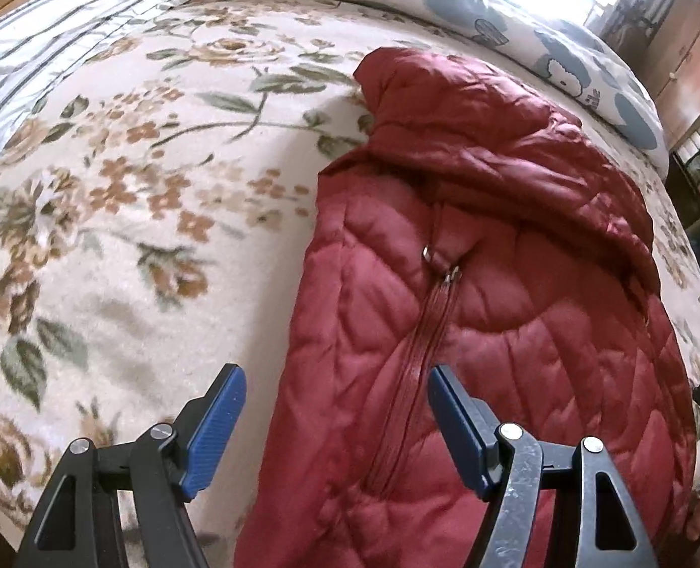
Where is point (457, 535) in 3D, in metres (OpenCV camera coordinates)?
(0.051, 0.115, 0.101)

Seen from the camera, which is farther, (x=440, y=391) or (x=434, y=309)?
(x=434, y=309)

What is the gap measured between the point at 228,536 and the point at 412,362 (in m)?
0.133

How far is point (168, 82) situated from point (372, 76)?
0.237 metres

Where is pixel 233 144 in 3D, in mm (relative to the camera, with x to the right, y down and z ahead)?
(-99, -121, 235)

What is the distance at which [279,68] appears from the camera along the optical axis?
0.303 meters

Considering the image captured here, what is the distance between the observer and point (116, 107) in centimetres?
23.0

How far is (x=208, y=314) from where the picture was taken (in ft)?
0.542

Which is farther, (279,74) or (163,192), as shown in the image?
(279,74)

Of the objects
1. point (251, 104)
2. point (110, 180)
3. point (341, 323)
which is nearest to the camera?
point (341, 323)

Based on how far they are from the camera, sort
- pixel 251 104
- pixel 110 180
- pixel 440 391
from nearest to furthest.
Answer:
1. pixel 440 391
2. pixel 110 180
3. pixel 251 104

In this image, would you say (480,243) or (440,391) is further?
(480,243)

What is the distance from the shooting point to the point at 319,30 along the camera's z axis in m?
0.386

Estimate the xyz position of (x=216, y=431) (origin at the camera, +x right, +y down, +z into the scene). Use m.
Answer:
(-0.040, 0.045, 0.081)

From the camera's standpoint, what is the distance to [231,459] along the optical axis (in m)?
0.130

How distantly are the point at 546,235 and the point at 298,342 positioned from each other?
0.692ft

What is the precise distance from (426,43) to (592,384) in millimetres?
610

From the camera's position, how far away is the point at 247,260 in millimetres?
188

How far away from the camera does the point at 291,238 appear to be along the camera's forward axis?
204 mm

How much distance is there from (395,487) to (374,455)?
0.065 feet

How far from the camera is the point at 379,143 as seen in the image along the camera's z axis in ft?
0.682

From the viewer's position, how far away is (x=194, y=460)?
0.211ft

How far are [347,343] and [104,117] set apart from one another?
0.347 metres
